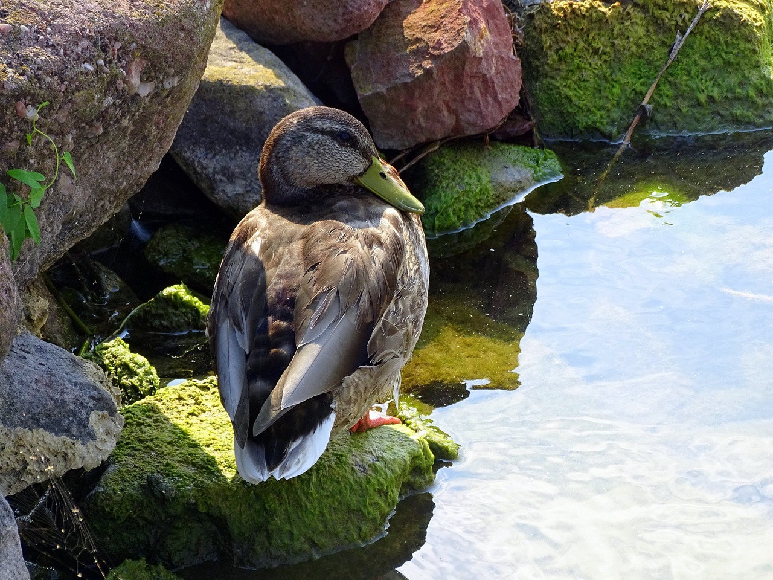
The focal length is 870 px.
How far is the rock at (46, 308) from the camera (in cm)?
450.8
